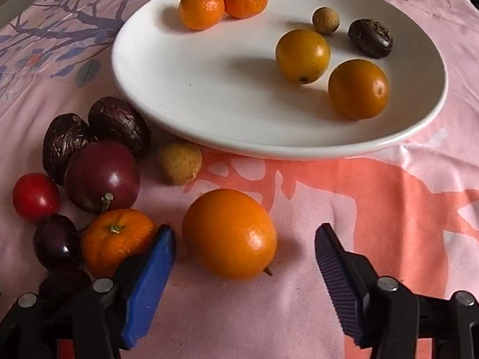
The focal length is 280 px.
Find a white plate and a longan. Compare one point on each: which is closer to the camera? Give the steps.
White plate: at (205, 106), depth ≈ 17.3 cm
Longan: at (178, 161), depth ≈ 13.3 cm
Comparison: 13.3 < 17.3
Answer: longan
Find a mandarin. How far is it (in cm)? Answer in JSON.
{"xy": [116, 242], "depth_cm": 10.1}
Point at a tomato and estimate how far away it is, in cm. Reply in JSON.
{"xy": [35, 197], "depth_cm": 11.9}
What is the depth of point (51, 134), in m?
0.13
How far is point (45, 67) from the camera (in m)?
0.23
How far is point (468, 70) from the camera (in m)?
0.21
